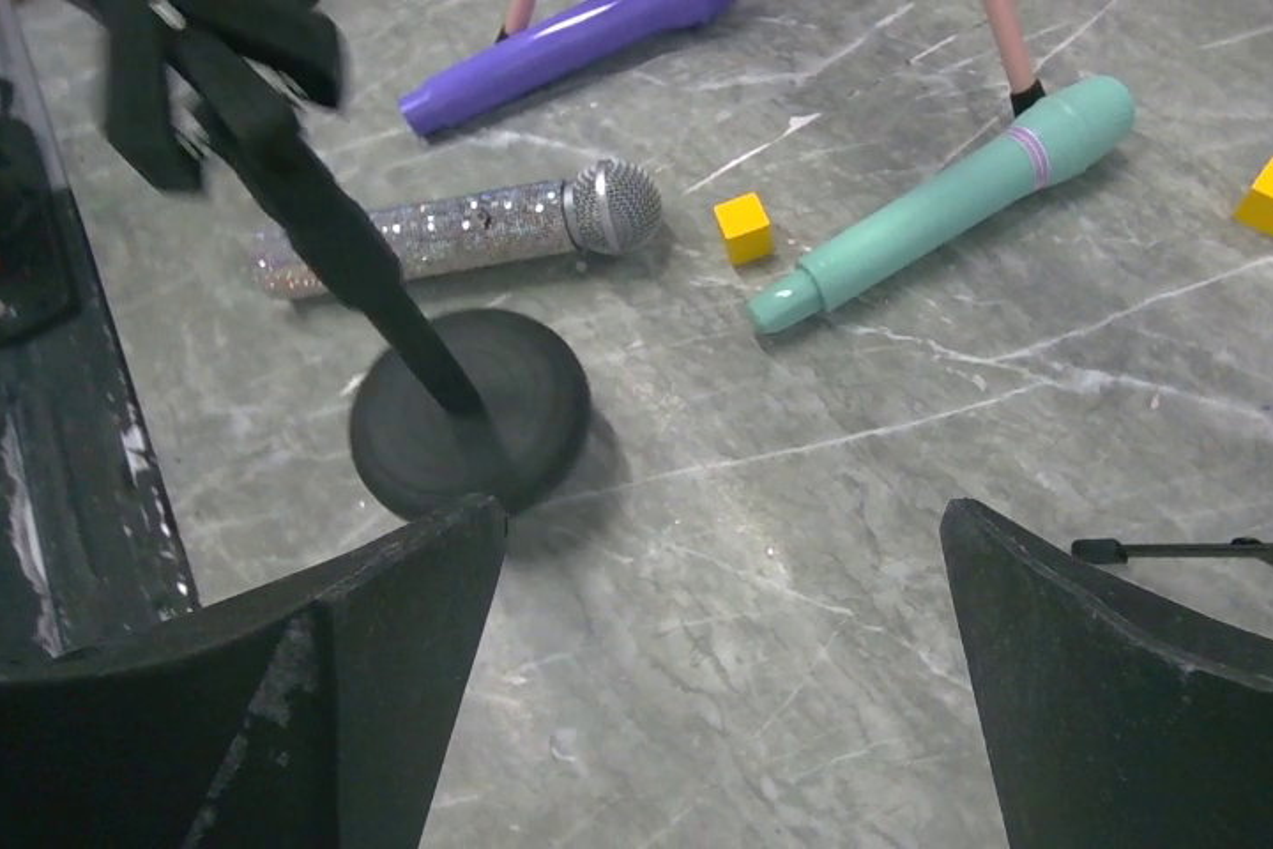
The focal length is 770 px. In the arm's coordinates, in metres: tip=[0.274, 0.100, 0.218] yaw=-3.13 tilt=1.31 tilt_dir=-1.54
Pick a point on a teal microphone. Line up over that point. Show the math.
Teal microphone: pixel (946, 198)
Going straight down, the gripper lands at: (782, 668)
Gap right in the image ≈ 0.093 m
Gap up in the image ≈ 0.228 m
Image right, in the arm's axes = (cos(yaw), sin(yaw)) = (cos(-3.13), sin(-3.13)) = (-1.000, -0.012)
Image up, in the arm's axes = (-sin(yaw), cos(yaw)) = (0.012, -1.000)
Move = gap right × image right + gap up × image up = 0.093 × (-1.000, -0.012) + 0.228 × (0.012, -1.000) = (-0.090, -0.229) m
Goal = tip + move = (0.274, 0.100) + (-0.090, -0.229) = (0.184, -0.129) m
Length of the move = √((-0.090)² + (-0.229)²) = 0.246 m
Lined up to begin with (within 0.02 m)? 0.246 ≥ 0.02, so no
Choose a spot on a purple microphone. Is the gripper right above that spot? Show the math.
Purple microphone: pixel (548, 50)
Going straight down, the gripper lands at: (782, 668)
Gap right in the image ≈ -0.138 m
Gap up in the image ≈ 0.373 m
Image right, in the arm's axes = (cos(yaw), sin(yaw)) = (cos(-3.13), sin(-3.13)) = (-1.000, -0.012)
Image up, in the arm's axes = (-sin(yaw), cos(yaw)) = (0.012, -1.000)
Move = gap right × image right + gap up × image up = -0.138 × (-1.000, -0.012) + 0.373 × (0.012, -1.000) = (0.142, -0.371) m
Goal = tip + move = (0.274, 0.100) + (0.142, -0.371) = (0.416, -0.271) m
Length of the move = √(0.142² + (-0.371)²) = 0.397 m
Lined up (within 0.02 m)? 0.397 ≥ 0.02, so no
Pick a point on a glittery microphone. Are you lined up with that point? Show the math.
Glittery microphone: pixel (460, 227)
Going straight down, the gripper lands at: (782, 668)
Gap right in the image ≈ -0.167 m
Gap up in the image ≈ 0.226 m
Image right, in the arm's axes = (cos(yaw), sin(yaw)) = (cos(-3.13), sin(-3.13)) = (-1.000, -0.012)
Image up, in the arm's axes = (-sin(yaw), cos(yaw)) = (0.012, -1.000)
Move = gap right × image right + gap up × image up = -0.167 × (-1.000, -0.012) + 0.226 × (0.012, -1.000) = (0.170, -0.224) m
Goal = tip + move = (0.274, 0.100) + (0.170, -0.224) = (0.444, -0.124) m
Length of the move = √(0.170² + (-0.224)²) = 0.281 m
Lined up (within 0.02 m)? 0.281 ≥ 0.02, so no
